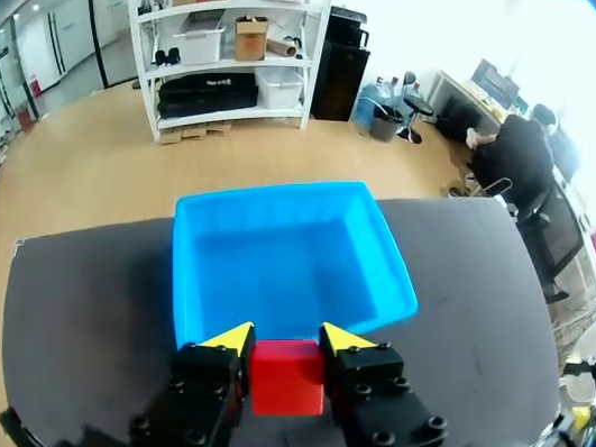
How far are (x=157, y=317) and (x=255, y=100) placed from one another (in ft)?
5.30

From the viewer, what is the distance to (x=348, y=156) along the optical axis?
1.58 metres

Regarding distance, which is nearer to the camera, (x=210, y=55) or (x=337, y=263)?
(x=337, y=263)

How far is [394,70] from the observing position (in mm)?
1669

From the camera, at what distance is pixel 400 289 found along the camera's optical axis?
225 millimetres

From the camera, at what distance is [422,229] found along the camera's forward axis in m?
0.36

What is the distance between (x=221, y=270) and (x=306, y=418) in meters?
0.20

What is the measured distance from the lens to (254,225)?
291mm

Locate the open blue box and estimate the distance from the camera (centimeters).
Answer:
[287, 256], 28.9 centimeters

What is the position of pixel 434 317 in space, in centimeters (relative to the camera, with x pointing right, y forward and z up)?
(19.4, 27.2, -12.8)

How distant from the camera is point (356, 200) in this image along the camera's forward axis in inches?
11.76

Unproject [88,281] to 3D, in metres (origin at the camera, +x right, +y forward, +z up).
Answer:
(-0.289, 0.222, -0.075)

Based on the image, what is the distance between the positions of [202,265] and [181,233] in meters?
0.06

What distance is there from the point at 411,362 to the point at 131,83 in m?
3.41

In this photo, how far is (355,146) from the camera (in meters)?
1.67

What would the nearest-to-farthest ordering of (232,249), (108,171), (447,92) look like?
(232,249) < (108,171) < (447,92)

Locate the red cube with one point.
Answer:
[287,376]

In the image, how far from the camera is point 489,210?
44.4cm

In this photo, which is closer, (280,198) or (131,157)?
(280,198)
